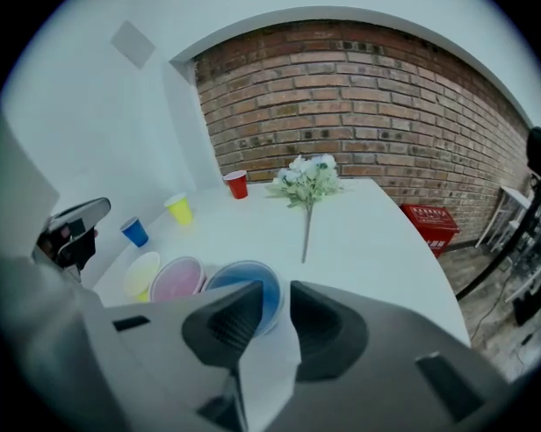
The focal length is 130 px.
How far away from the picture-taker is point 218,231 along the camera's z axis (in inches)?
11.94

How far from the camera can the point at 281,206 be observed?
34.2cm

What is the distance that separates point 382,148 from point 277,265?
0.701 meters

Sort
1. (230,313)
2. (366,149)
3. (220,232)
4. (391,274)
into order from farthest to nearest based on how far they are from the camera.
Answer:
1. (366,149)
2. (220,232)
3. (391,274)
4. (230,313)

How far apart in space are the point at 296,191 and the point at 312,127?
0.392m

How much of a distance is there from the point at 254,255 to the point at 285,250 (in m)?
0.056

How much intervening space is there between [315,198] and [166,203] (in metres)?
0.427

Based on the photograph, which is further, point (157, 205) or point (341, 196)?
point (157, 205)

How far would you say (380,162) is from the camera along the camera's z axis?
50.1 centimetres

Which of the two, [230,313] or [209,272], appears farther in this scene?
[209,272]

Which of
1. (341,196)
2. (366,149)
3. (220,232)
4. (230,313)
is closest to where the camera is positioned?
(230,313)

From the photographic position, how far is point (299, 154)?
0.590 m

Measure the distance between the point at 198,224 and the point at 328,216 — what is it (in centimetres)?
34.0

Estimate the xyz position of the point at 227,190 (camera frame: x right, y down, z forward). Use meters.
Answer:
(-0.170, -0.103, 0.511)

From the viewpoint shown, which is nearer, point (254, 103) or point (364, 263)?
point (364, 263)

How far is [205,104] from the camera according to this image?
527 millimetres

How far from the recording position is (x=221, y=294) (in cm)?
7.7

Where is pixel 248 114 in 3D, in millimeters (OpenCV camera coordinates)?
(-106, -475, 528)

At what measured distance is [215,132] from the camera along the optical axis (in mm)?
607

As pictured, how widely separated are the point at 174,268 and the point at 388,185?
882mm

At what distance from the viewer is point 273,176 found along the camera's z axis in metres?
0.689

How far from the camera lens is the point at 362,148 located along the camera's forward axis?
19.51 inches

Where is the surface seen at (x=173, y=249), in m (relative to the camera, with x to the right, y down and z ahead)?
(-0.233, 0.080, 0.275)
